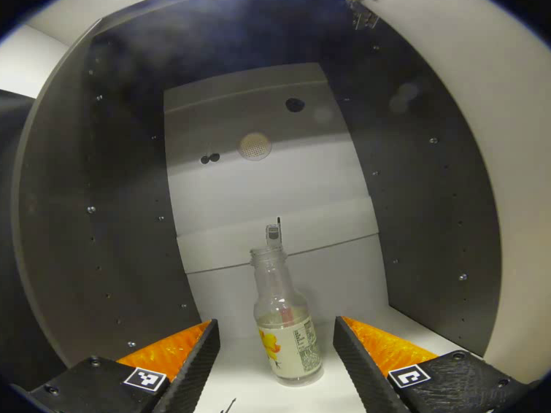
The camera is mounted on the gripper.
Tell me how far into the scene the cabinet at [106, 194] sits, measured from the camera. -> 21 cm
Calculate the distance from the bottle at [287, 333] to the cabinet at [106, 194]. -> 26 cm
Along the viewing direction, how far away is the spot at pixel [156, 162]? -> 36 cm
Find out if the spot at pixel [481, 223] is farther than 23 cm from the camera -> No
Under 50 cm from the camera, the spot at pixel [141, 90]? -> Yes
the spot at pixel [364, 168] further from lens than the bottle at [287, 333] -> Yes
